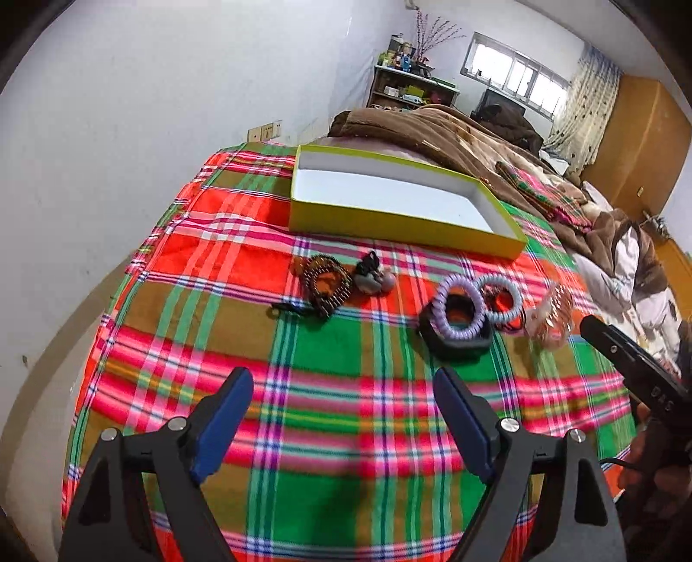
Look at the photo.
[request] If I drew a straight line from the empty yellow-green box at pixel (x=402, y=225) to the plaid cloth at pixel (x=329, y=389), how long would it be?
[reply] 16.0 cm.
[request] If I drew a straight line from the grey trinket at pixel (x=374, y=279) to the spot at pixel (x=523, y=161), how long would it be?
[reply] 118.6 cm.
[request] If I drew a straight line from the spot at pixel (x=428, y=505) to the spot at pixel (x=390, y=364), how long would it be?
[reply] 9.5 cm.
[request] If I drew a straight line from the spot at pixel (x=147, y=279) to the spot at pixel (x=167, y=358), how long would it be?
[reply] 7.3 cm.
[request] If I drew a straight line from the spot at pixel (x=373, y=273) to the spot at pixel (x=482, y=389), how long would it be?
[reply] 12.0 cm.
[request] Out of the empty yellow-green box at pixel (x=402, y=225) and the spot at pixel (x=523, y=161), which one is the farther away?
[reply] The spot at pixel (x=523, y=161).
